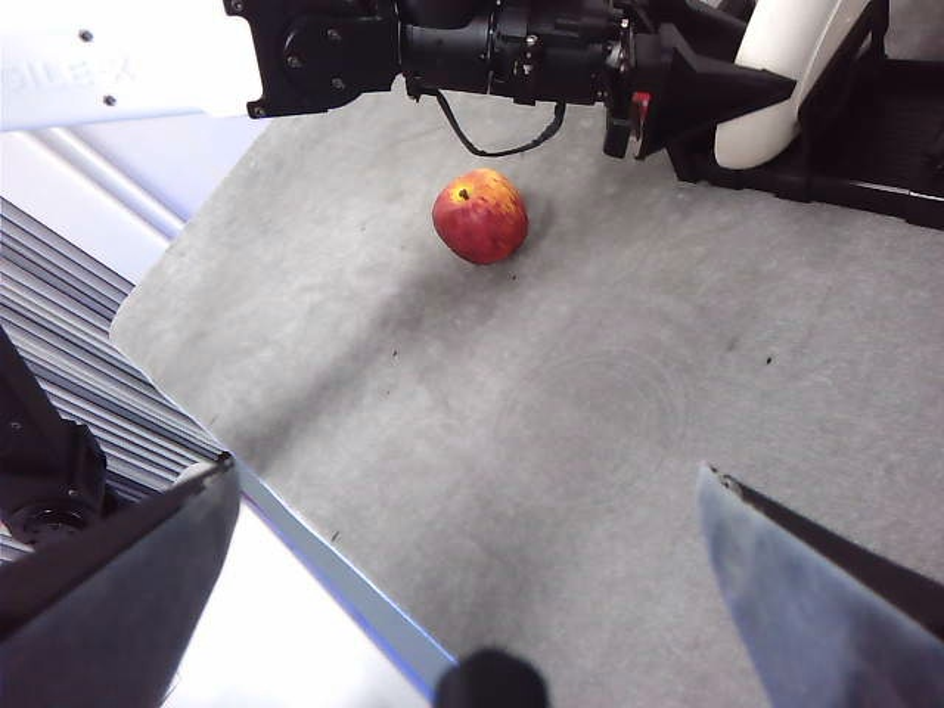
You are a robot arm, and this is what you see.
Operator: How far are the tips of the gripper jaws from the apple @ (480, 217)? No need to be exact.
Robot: It's 40 centimeters.
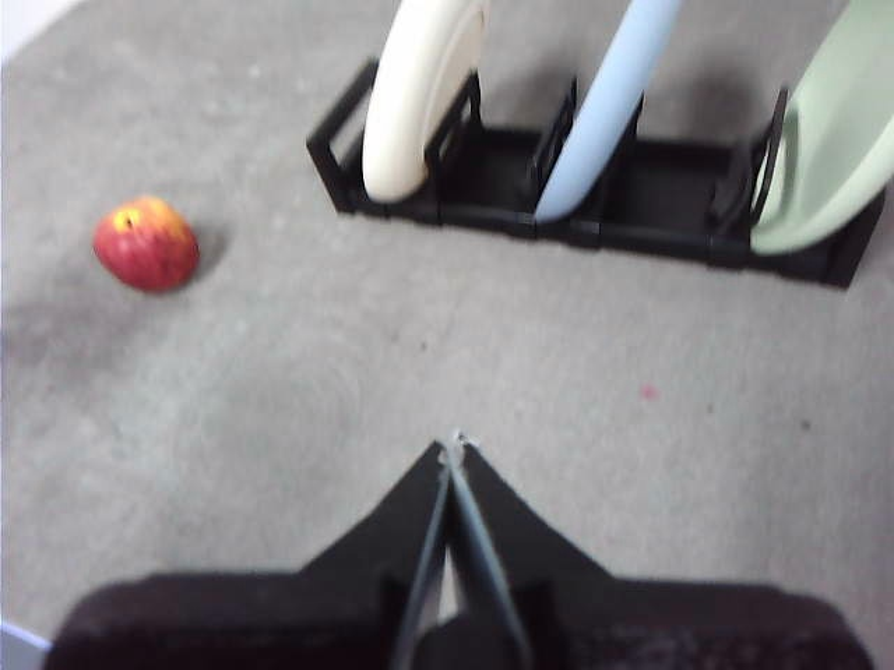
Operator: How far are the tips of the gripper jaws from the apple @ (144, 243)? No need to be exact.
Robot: It's 45 centimeters.
